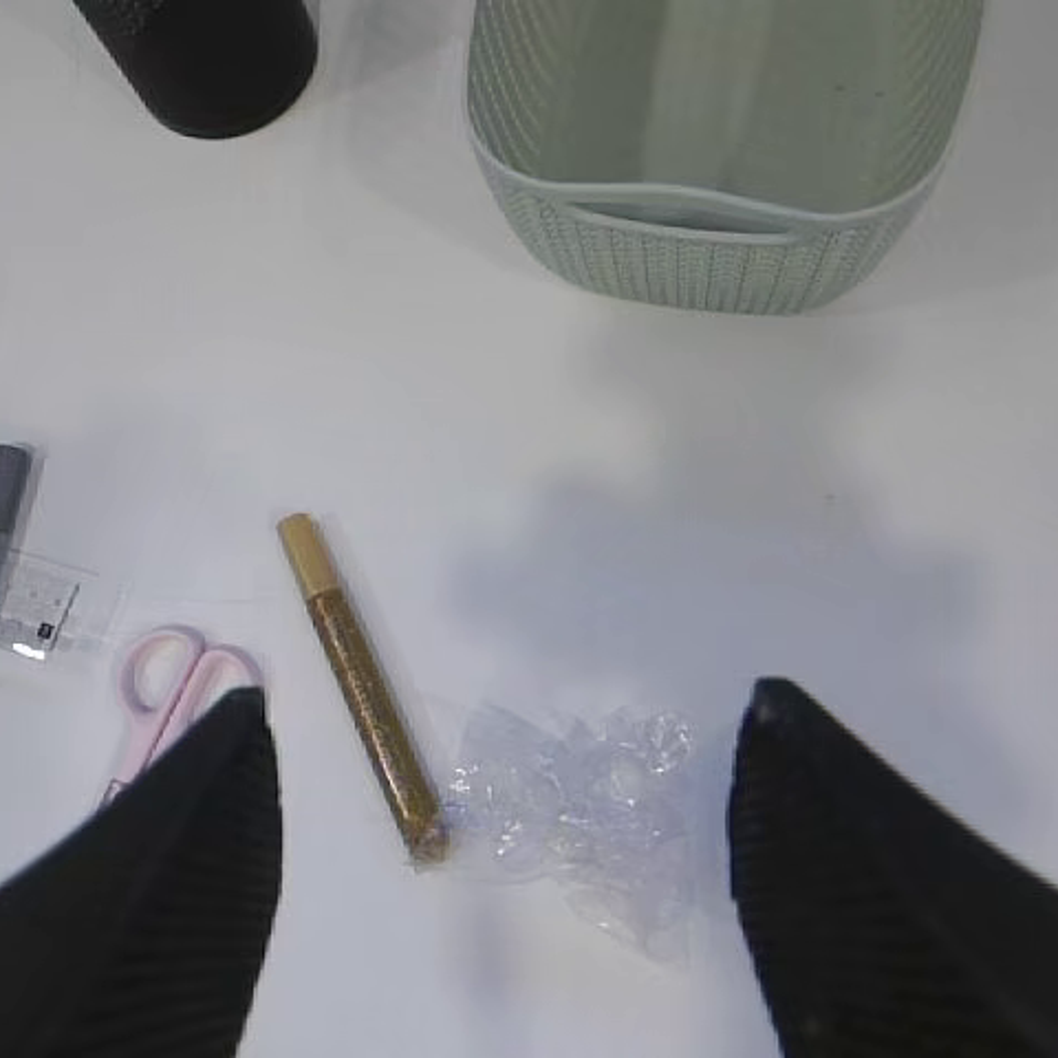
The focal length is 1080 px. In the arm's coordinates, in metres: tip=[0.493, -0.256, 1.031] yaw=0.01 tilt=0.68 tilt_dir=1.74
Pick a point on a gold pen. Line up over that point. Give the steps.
Gold pen: at (362, 691)
Spot straight below the gripper: (584, 741)
Error right in the picture ≈ -0.073 m
Error up in the picture ≈ 0.018 m
Picture right, in the arm's axes = (cos(yaw), sin(yaw)) = (cos(0.01), sin(0.01)) = (1.000, 0.010)
Picture up, in the arm's axes = (-sin(yaw), cos(yaw)) = (-0.010, 1.000)
Move = error right × picture right + error up × picture up = -0.073 × (1.000, 0.010) + 0.018 × (-0.010, 1.000) = (-0.073, 0.017) m
Goal = tip + move = (0.493, -0.256) + (-0.073, 0.017) = (0.420, -0.239) m
Length of the move = √((-0.073)² + 0.017²) = 0.075 m
Already lined up (within 0.02 m)? 0.075 ≥ 0.02, so no
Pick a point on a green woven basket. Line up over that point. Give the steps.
Green woven basket: at (726, 122)
Spot straight below the gripper: (584, 741)
Error right in the picture ≈ 0.062 m
Error up in the picture ≈ 0.231 m
Picture right, in the arm's axes = (cos(yaw), sin(yaw)) = (cos(0.01), sin(0.01)) = (1.000, 0.010)
Picture up, in the arm's axes = (-sin(yaw), cos(yaw)) = (-0.010, 1.000)
Move = error right × picture right + error up × picture up = 0.062 × (1.000, 0.010) + 0.231 × (-0.010, 1.000) = (0.060, 0.232) m
Goal = tip + move = (0.493, -0.256) + (0.060, 0.232) = (0.553, -0.024) m
Length of the move = √(0.060² + 0.232²) = 0.240 m
Already lined up (within 0.02 m)? 0.240 ≥ 0.02, so no
